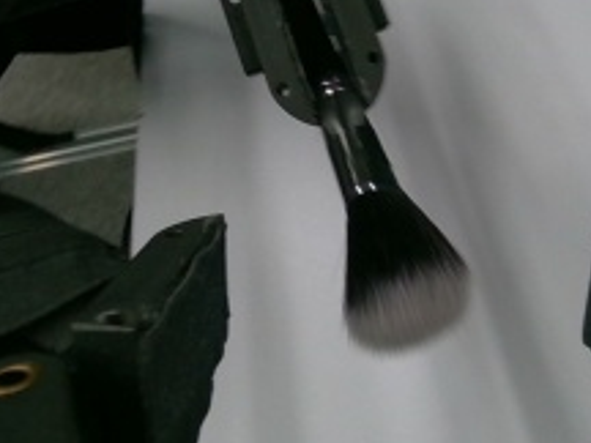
**Pick the farther one: point (548, 280) or point (80, 149).**
point (80, 149)

**Pick the farther one: point (584, 1) or point (337, 425).**
point (584, 1)

**Pick the farther one: point (482, 433) or point (187, 367).**
point (482, 433)

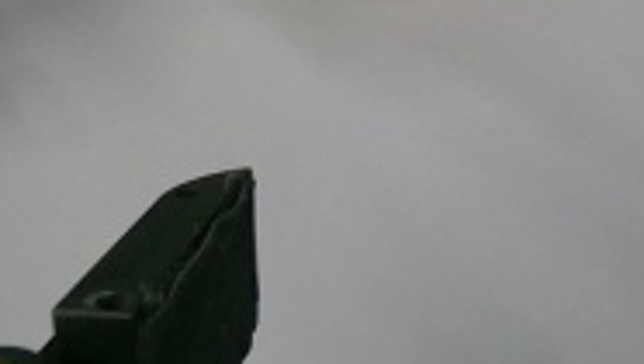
**Pick the farther one: point (88, 130) or point (341, 123).**
point (88, 130)

**Pick the farther one: point (22, 175) or point (524, 237).**
point (22, 175)

**Pick the farther one: point (268, 282) or point (192, 195).**
point (268, 282)

